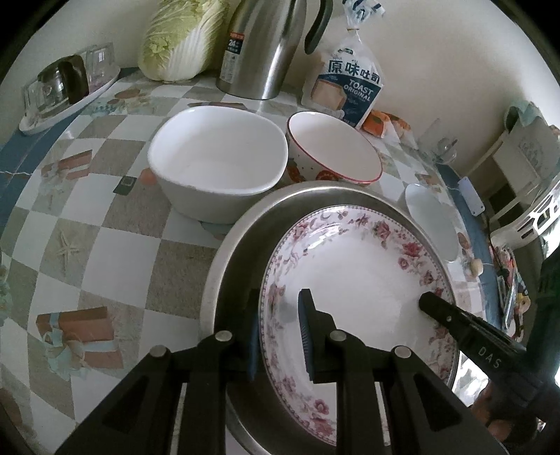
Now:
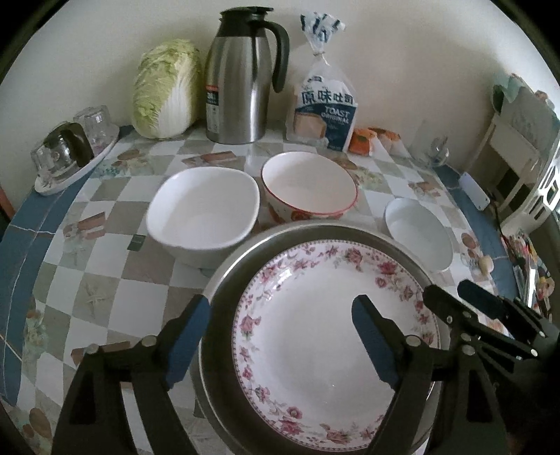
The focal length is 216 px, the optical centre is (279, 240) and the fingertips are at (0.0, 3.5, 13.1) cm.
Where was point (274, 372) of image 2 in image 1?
[298, 358]
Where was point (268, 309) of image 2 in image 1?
[292, 276]
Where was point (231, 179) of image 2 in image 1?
[255, 124]
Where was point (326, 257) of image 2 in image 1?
[356, 225]
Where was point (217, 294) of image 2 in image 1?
[236, 249]
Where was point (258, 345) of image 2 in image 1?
[281, 322]
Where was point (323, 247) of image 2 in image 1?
[355, 213]
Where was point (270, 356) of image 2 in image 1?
[292, 337]
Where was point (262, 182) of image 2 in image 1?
[290, 134]
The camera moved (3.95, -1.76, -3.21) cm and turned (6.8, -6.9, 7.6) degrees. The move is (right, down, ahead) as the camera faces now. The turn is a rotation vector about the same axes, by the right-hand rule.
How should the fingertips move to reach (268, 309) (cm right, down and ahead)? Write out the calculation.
Same point in image 1: (292, 276)
Lens distortion: small
Corrected for the turn = (292, 276) rotated by (-6.8, 6.9, -7.6) degrees = (326, 300)
Disparity in x = 326 − 268 = 58 px
Pixels from centre = 326 − 279 = 47 px
Depth = (focal length × move right − pixels from centre × move ahead) / disparity = (216 × 3.95 − 47 × (-3.21)) / 58 = (853.2 − (-150.87)) / 58 = 1004.07 / 58 = 17.3 cm
Right of the camera ≈ -0.9 cm
Down from the camera ≈ 5.7 cm
From the fingertips = (right, down, depth) − fingertips = (-0.9, 5.7, 17.3) − (0.0, 3.5, 13.1) = (-0.9, 2.2, 4.2) cm
Between the fingers? no
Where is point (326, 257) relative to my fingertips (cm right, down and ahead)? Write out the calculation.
Same point in image 1: (356, 225)
Lens distortion: small
Corrected for the turn = (356, 225) rotated by (-6.8, 6.9, -7.6) degrees = (385, 238)
Disparity in x = 385 − 326 = 59 px
Pixels from centre = 385 − 279 = 106 px
Depth = (focal length × move right − pixels from centre × move ahead) / disparity = (216 × 3.95 − 106 × (-3.21)) / 59 = (853.2 − (-340.26)) / 59 = 1193.46 / 59 = 20.2 cm
Right of the camera = (x − centre x) × depth / focal length = (326 − 279) × 20.2 / 216 = 4.4 cm
Down from the camera = (y − centre y) × depth / focal length = (257 − 240) × 20.2 / 216 = 1.6 cm
From the fingertips = (right, down, depth) − fingertips = (4.4, 1.6, 20.2) − (0.0, 3.5, 13.1) = (4.4, -1.9, 7.1) cm
Between the fingers? no
